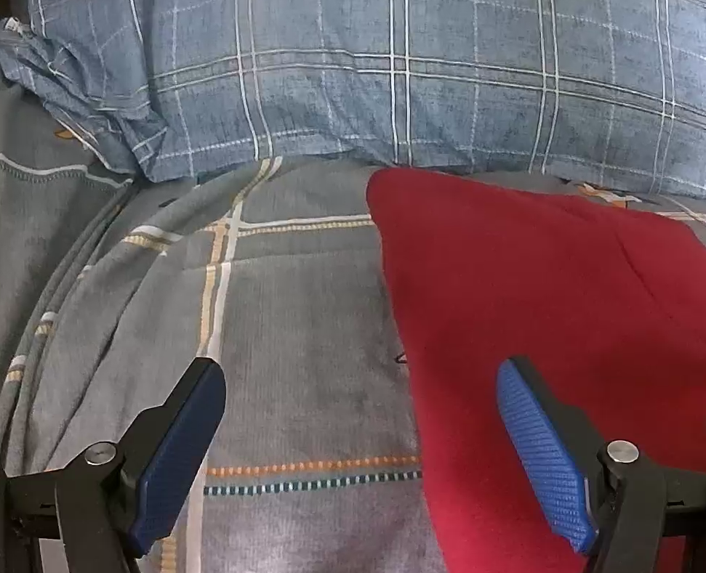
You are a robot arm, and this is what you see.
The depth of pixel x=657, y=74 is 406 millimeters.
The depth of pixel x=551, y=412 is 99 millimeters.
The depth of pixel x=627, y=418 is 163 millimeters.
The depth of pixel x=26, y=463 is 187 millimeters.
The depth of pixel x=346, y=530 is 179 millimeters.
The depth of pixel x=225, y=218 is 350 millimeters.
